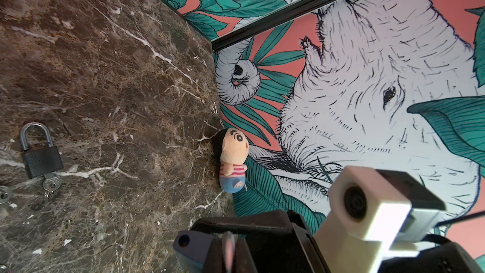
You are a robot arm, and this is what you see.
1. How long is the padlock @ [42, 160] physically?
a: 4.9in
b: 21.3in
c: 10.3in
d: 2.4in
d
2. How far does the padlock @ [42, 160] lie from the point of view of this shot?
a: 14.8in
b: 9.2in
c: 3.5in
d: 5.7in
b
